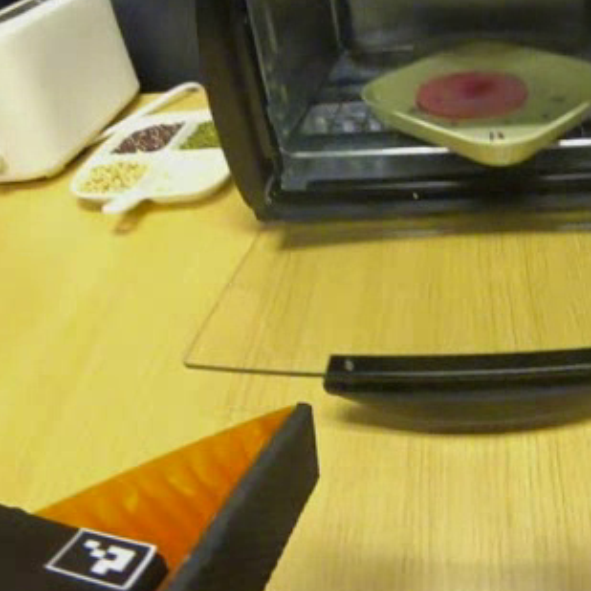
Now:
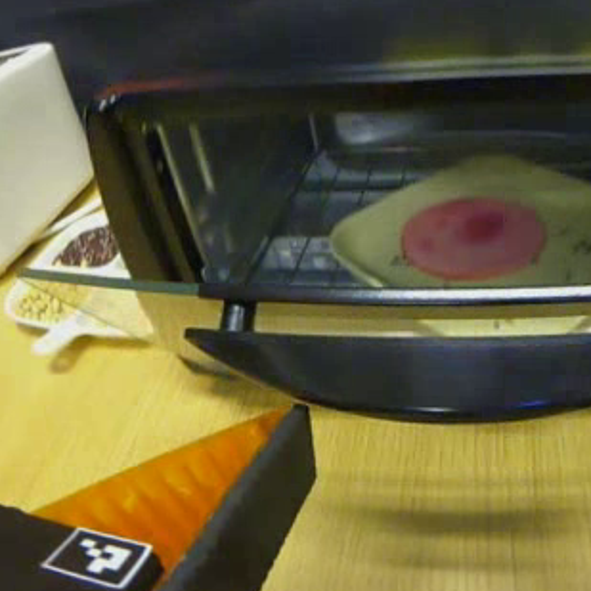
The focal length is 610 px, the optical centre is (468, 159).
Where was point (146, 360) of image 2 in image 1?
[201, 216]
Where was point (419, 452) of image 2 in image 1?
[436, 253]
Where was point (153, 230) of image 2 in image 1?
[236, 70]
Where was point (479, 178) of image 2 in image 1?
[473, 56]
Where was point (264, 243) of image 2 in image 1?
[305, 109]
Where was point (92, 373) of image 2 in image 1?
[150, 236]
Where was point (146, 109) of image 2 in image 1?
out of view
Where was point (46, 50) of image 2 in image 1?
out of view
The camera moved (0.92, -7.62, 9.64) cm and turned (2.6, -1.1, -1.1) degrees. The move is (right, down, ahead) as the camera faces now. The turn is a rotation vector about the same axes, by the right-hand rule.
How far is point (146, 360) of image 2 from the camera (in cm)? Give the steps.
Same point in image 1: (201, 216)
Lens distortion: too large to triangulate
Depth ≈ 30.7 cm
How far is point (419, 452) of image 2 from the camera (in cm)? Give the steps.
Same point in image 1: (436, 253)
Lens distortion: too large to triangulate
Depth ≈ 25.4 cm
